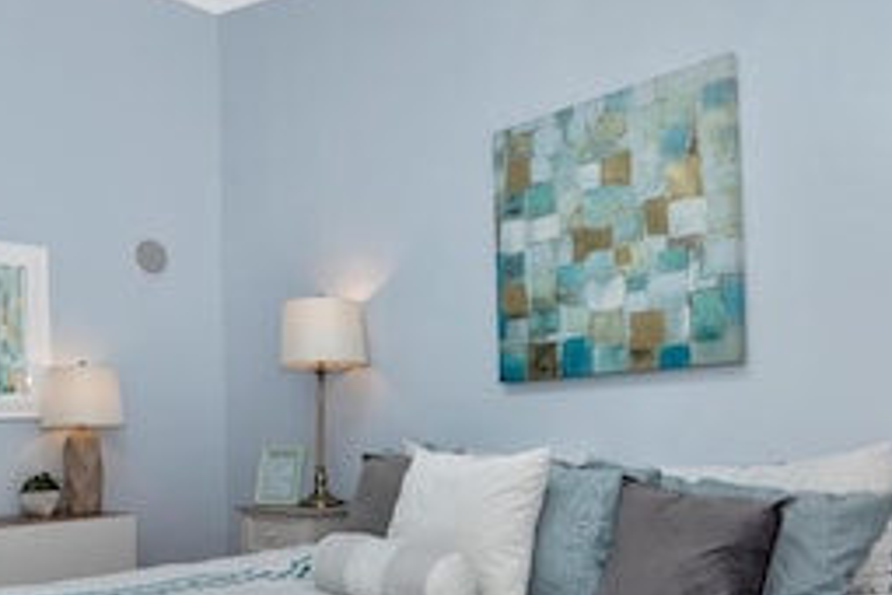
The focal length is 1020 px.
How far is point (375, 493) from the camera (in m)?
2.871
